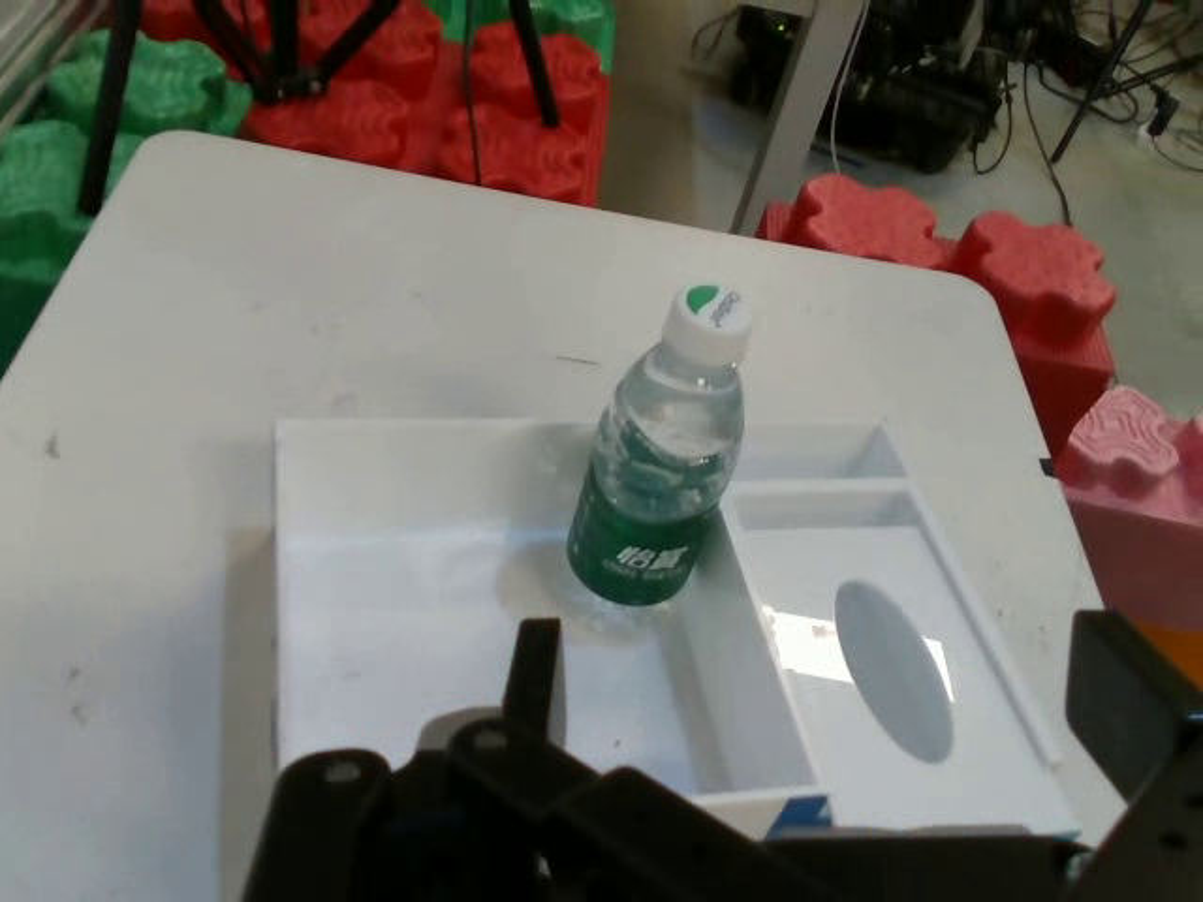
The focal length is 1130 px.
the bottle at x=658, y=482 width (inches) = 2.4
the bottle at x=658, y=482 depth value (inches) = 18.0
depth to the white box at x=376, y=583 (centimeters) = 54.1
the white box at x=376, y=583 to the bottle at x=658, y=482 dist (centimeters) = 16.2
